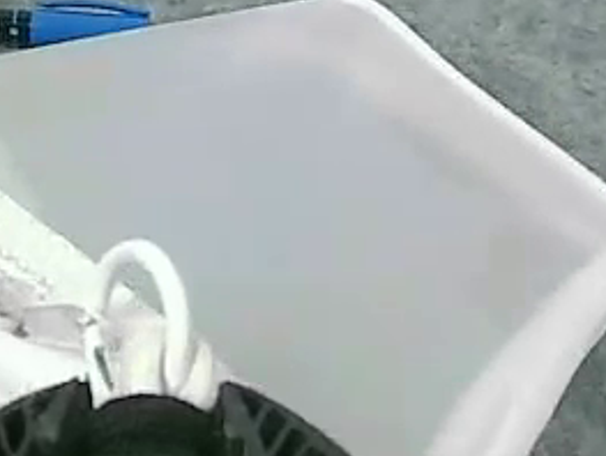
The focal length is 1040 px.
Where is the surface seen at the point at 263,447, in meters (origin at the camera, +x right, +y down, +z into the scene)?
(-0.005, 0.025, 0.120)

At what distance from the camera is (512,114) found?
389mm

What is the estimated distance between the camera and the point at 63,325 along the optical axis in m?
0.173

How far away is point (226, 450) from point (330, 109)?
0.233 metres

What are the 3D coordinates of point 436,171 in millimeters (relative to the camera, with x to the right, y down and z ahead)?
(45, -19, 357)

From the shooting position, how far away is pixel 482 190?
1.191 feet

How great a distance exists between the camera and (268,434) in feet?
0.406

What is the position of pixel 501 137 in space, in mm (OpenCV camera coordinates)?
(71, -33, 382)

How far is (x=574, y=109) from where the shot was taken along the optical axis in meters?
0.402

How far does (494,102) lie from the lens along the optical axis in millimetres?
389

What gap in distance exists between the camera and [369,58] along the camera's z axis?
0.381 m

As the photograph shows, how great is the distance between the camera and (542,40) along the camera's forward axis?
1.372 ft

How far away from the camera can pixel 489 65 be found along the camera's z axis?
40.6cm
